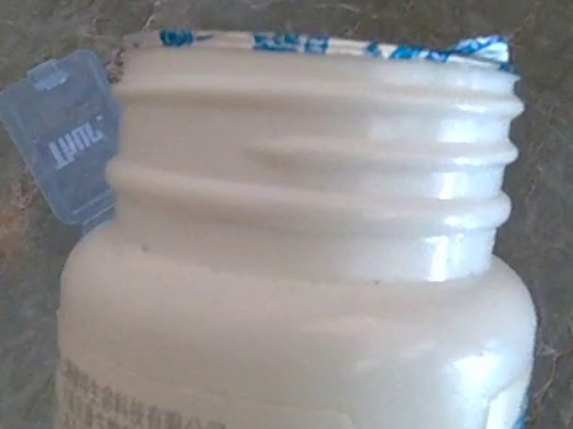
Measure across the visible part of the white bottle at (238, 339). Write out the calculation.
Real span: about 4.2 cm
Endpoints: (59, 334), (530, 349)
Span in the image = sqrt((530 - 59)^2 + (349 - 334)^2) = 471 px
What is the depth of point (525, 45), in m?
0.27
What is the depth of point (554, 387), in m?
0.21
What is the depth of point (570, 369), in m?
0.22
